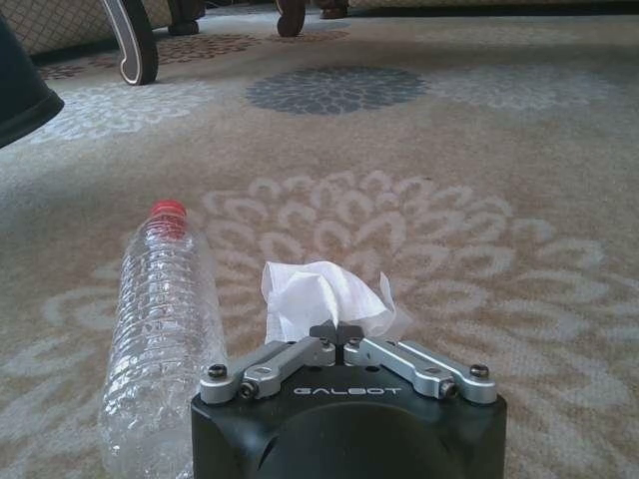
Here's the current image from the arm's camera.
Q: What distance separates the bottle at pixel (165,308) from the camera?
[a] 1271 millimeters
[b] 220 millimeters
[c] 395 millimeters
[d] 708 millimeters
A: [b] 220 millimeters
Q: What distance separates the spot at pixel (117,136) from the camera?
[a] 142 millimeters
[b] 630 millimeters
[c] 67 millimeters
[d] 299 millimeters
A: [b] 630 millimeters
Q: What distance separates the spot at pixel (420,106) from the camera?
[a] 657 millimeters
[b] 355 millimeters
A: [a] 657 millimeters
Q: What distance separates the spot at pixel (590,292) from the camera?
[a] 279 millimeters
[b] 184 millimeters
A: [a] 279 millimeters
Q: What distance separates the spot at pixel (511,331) from the camera?
[a] 687 millimeters
[b] 156 millimeters
[c] 419 millimeters
[d] 255 millimeters
A: [d] 255 millimeters
Q: What distance separates the spot at pixel (582,20) from the camera?
[a] 1326 millimeters
[b] 838 millimeters
A: [a] 1326 millimeters
Q: Is the spot at pixel (444,52) further back in the scene than the spot at pixel (78,122)?
[a] No
[b] Yes
A: [b] Yes
Q: Using depth, how far is the spot at pixel (444,52) from the bottle at pixel (165,308)?
[a] 4344 millimeters
[b] 1052 millimeters
[c] 2708 millimeters
[d] 1688 millimeters
A: [b] 1052 millimeters
